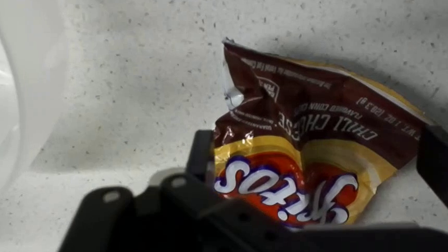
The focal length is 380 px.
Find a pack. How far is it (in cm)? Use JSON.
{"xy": [294, 93], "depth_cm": 19.3}
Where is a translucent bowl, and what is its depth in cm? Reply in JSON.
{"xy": [35, 88], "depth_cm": 17.3}
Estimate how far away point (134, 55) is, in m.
0.244
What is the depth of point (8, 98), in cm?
27.3
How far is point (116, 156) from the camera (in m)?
0.284
